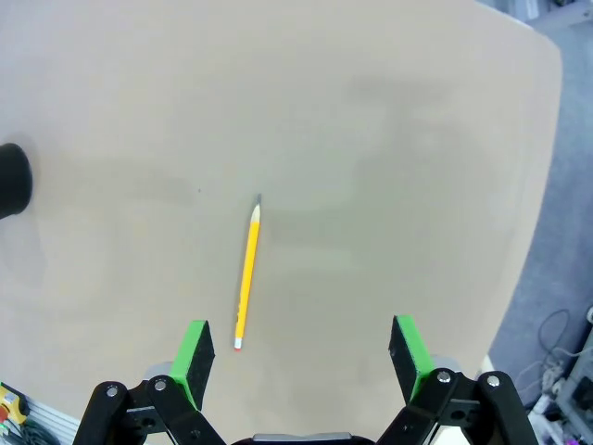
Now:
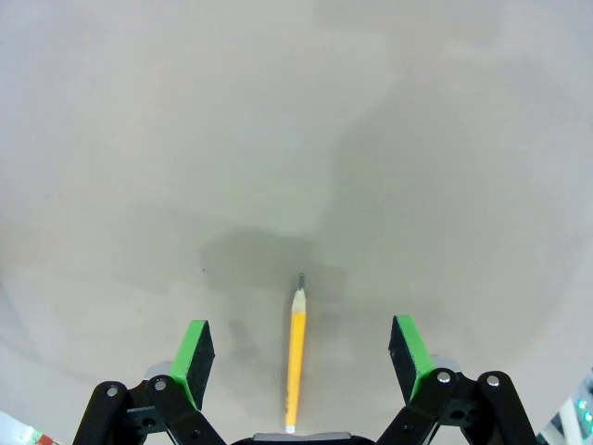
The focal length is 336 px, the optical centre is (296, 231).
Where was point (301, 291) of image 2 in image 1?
[257, 206]
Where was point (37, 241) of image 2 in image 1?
[86, 165]
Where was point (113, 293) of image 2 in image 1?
[133, 205]
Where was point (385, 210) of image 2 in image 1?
[309, 157]
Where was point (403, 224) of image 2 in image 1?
[319, 166]
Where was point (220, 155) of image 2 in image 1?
[224, 118]
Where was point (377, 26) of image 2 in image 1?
[311, 61]
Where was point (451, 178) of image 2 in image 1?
[347, 141]
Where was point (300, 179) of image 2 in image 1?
[264, 135]
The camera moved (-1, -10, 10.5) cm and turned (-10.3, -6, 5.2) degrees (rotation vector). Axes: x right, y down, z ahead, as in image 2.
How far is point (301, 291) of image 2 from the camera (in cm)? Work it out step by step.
In image 1: (257, 206)
Lens distortion: small
Without the rotation = (257, 206) rotated by (10.3, 6, -5.2) degrees = (287, 146)
Disparity in y = 146 − 291 = -145 px
Pixels from centre = 146 − 231 = -85 px
Depth = (focal length × move down − pixels from centre × move ahead) / disparity = (336 × (-10) − (-85) × 10.5) / (-145) = (-3360 − (-892.5)) / (-145) = -2467.5 / (-145) = 17.0 cm
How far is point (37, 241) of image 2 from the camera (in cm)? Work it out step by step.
In image 1: (86, 165)
Lens distortion: too large to triangulate
Depth by eye ≈ 17.0 cm
